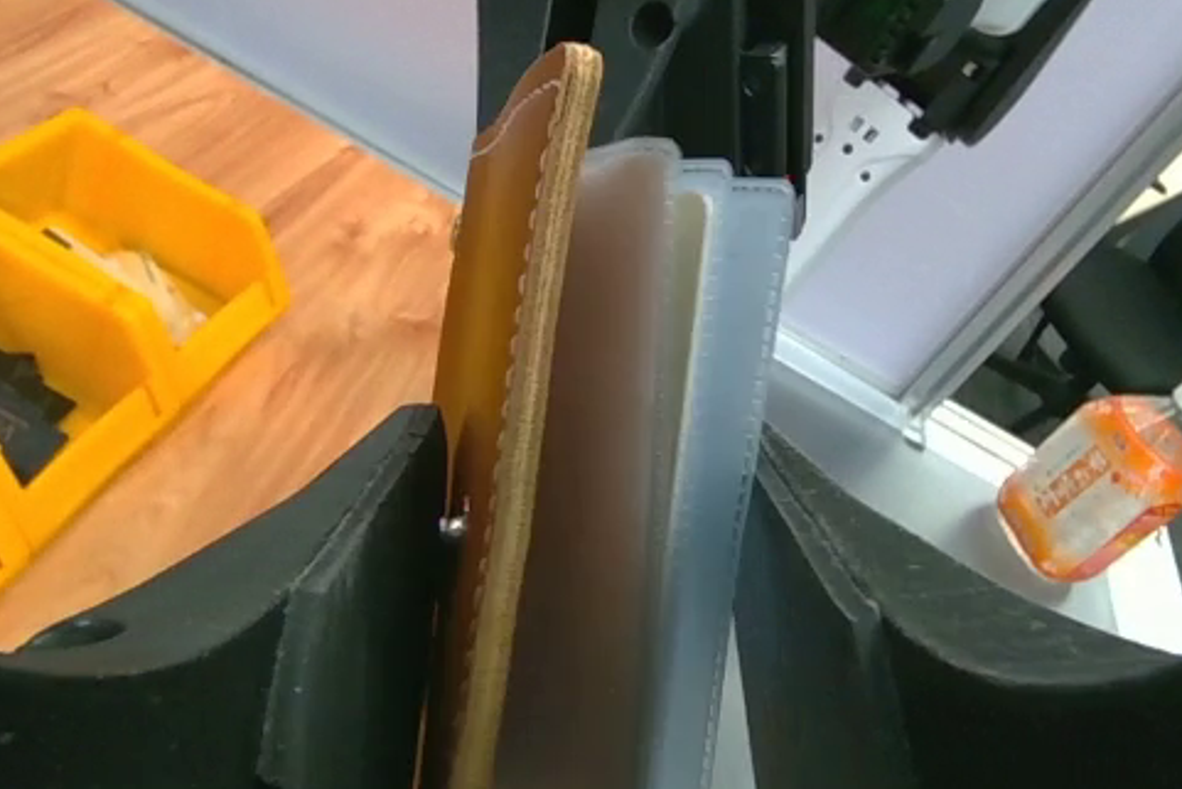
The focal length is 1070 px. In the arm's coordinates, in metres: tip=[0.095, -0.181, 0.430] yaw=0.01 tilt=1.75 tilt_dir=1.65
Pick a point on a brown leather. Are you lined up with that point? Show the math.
Brown leather: pixel (517, 185)
Spot straight below the gripper: (579, 415)
Error right in the image: about -0.023 m
Error up in the image: about -0.002 m
Image right, in the arm's axes = (cos(yaw), sin(yaw)) = (cos(0.01), sin(0.01)) = (1.000, 0.010)
Image up, in the arm's axes = (-sin(yaw), cos(yaw)) = (-0.010, 1.000)
Move = error right * image right + error up * image up = -0.023 * (1.000, 0.010) + (-0.002) * (-0.010, 1.000) = (-0.023, -0.002) m
Target = tip + move = (0.095, -0.181) + (-0.023, -0.002) = (0.072, -0.183) m
Distance to move = sqrt((-0.023)^2 + (-0.002)^2) = 0.023 m
Lined up (within 0.02 m)? 0.023 >= 0.02, so no
